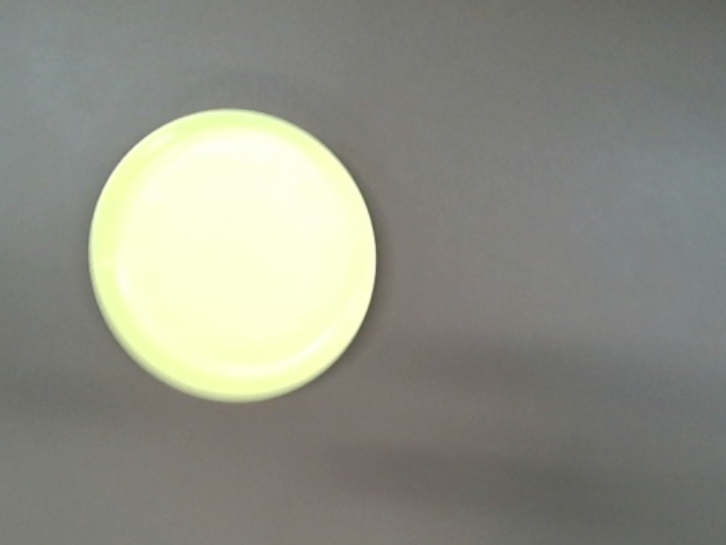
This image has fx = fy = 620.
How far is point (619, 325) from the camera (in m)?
0.428
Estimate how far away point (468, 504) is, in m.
0.458
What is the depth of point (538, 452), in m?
0.449
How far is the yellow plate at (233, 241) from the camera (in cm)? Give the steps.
Actual size ≈ 19.0 cm
Edge pixels: (232, 110), (232, 399)
Size in pixels = 399 − 110 = 289 px
Depth = focal length × actual size / size in pixels = 620 × 19.0 / 289 = 40.8 cm
